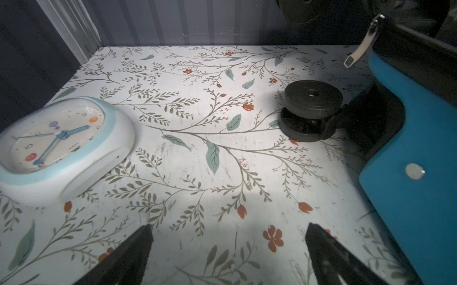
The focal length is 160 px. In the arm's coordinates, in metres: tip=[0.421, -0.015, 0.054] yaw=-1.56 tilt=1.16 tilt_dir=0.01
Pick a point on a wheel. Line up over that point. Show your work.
Wheel: pixel (313, 100)
Where the gripper would land: (227, 248)
Gap right in the picture ≈ 0.087 m
Gap up in the picture ≈ 0.110 m
Picture right, in the arm's axes = (cos(yaw), sin(yaw)) = (cos(-1.56), sin(-1.56)) = (0.011, -1.000)
Picture up, in the arm's axes = (-sin(yaw), cos(yaw)) = (1.000, 0.011)
Move = gap right * picture right + gap up * picture up = 0.087 * (0.011, -1.000) + 0.110 * (1.000, 0.011) = (0.111, -0.086) m
Target = tip + move = (0.421, -0.015) + (0.111, -0.086) = (0.532, -0.101) m
Length of the move = sqrt(0.111^2 + (-0.086)^2) = 0.140 m
Lined up to begin with (within 0.02 m)? 0.140 >= 0.02, so no
